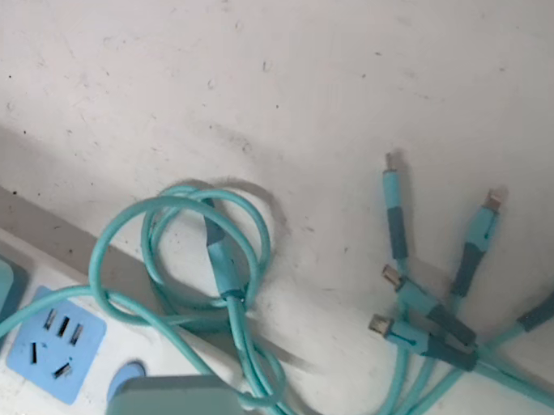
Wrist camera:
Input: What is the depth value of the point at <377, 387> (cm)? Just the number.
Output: 21.7
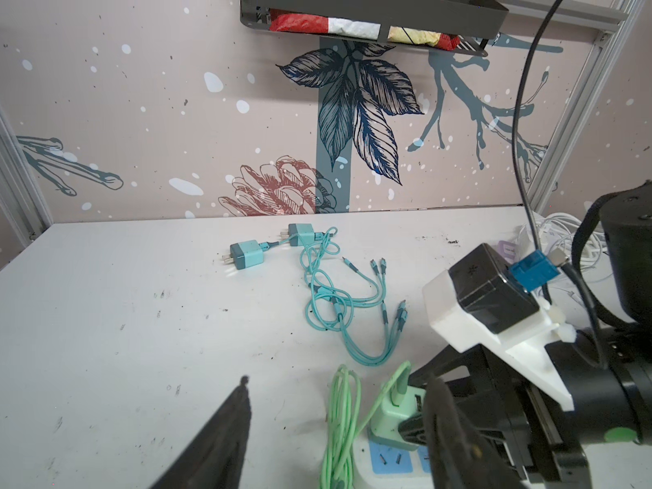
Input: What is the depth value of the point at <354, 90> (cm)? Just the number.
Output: 57.1
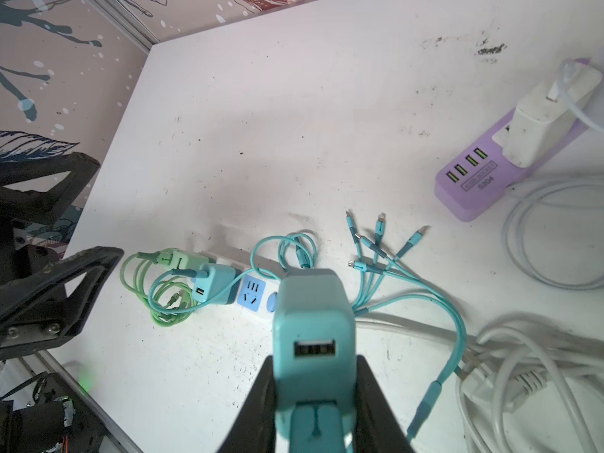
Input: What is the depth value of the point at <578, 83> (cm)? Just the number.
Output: 15.5
